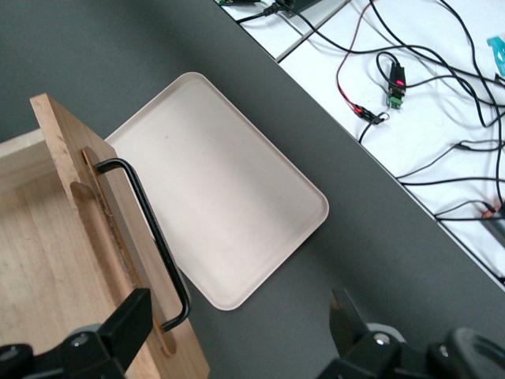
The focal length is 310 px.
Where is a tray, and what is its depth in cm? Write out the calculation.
Location: (235, 208)
Edges: (134, 115), (281, 262)
Size in pixels = √((281 − 134)² + (262 − 115)²) = 208 px
Actual size ≈ 38.4 cm
Distance from the camera = focal length × actual size ÷ size in pixels = 310 × 38.4 ÷ 208 = 57.2 cm
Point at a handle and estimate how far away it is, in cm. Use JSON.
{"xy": [113, 163], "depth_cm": 28.3}
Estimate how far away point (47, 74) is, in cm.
58.7
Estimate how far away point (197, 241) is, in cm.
53.6
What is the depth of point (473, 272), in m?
0.54
